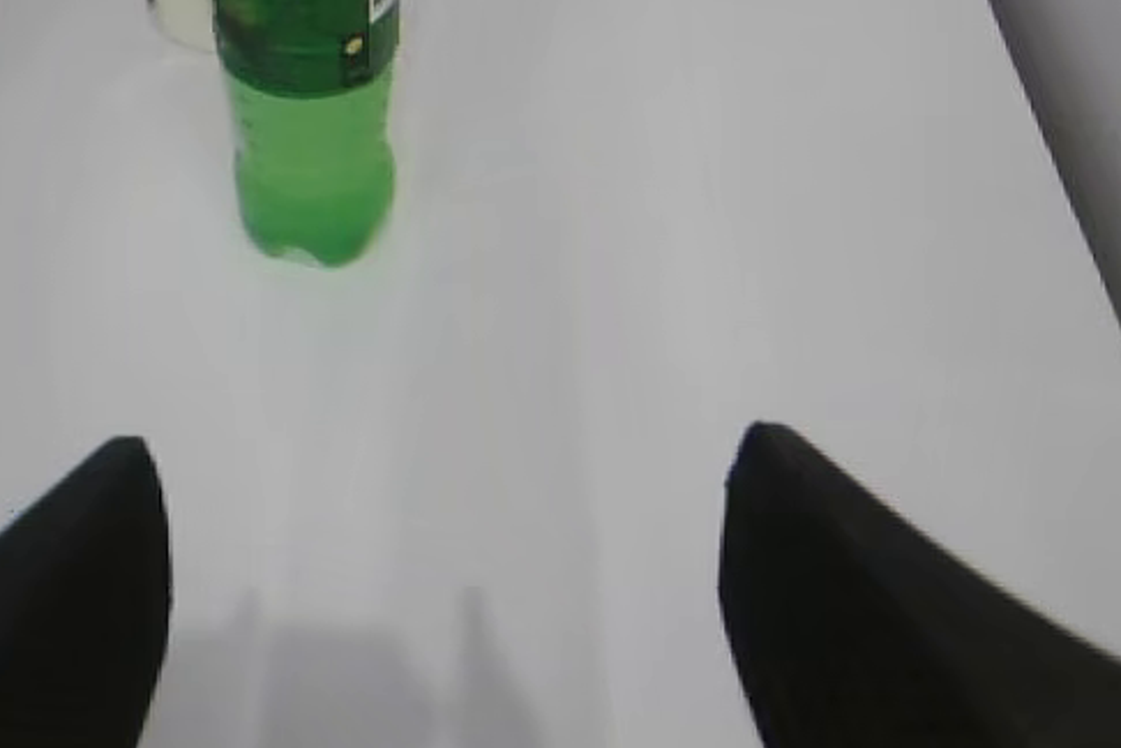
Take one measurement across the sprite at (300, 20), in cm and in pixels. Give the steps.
Physical size ≈ 5.6 cm
Edge pixels: (213, 20), (400, 20)
Size in pixels = 400 - 213 = 187 px
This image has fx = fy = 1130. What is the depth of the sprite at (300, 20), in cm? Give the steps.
Distance from the camera = focal length * physical size / size in pixels = 1130 * 5.6 / 187 = 33.8 cm
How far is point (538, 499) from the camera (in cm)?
36.1
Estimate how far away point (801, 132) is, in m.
0.471
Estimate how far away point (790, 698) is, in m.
0.102
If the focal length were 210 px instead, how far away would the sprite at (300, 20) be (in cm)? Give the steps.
Distance from the camera = focal length * physical size / size in pixels = 210 * 5.6 / 187 = 6.3 cm
